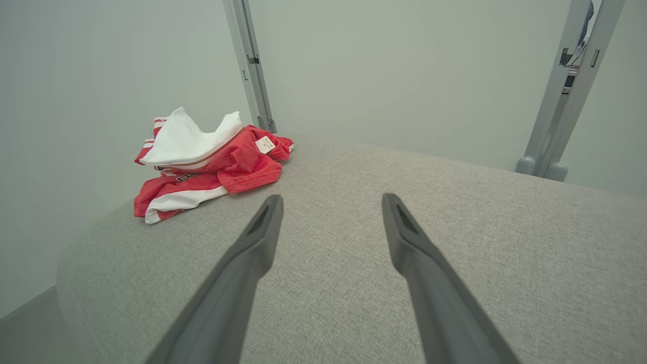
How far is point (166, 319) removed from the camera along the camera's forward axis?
0.239m

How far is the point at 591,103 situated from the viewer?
0.523 metres

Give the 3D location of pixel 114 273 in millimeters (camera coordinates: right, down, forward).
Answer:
(-256, 112, 299)

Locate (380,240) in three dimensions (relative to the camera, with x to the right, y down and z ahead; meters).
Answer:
(0.062, 0.063, 0.272)

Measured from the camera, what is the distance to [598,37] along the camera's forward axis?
1.550 feet

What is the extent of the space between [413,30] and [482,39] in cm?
17.4

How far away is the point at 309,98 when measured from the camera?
0.984 metres

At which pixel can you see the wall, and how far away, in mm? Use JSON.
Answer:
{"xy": [404, 75], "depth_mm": 736}

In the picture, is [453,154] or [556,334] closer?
[556,334]

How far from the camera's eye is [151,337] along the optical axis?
0.229m

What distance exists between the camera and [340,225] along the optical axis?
30.0 centimetres

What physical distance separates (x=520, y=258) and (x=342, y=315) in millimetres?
177

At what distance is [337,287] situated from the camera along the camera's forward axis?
0.233 m

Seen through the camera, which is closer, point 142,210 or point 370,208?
point 370,208

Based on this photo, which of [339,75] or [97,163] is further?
[339,75]

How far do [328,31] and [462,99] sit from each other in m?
0.467

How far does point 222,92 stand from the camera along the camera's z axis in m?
0.900

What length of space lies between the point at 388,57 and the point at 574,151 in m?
0.528
